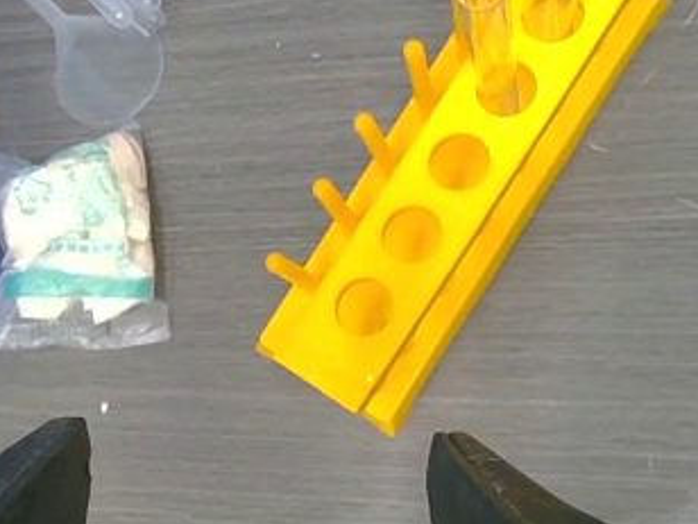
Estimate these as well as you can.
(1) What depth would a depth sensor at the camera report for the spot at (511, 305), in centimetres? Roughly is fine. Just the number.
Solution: 41
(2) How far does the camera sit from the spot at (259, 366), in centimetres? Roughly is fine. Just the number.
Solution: 43
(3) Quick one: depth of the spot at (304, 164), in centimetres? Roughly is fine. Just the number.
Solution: 44
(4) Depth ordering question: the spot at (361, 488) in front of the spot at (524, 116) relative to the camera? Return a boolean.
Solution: False
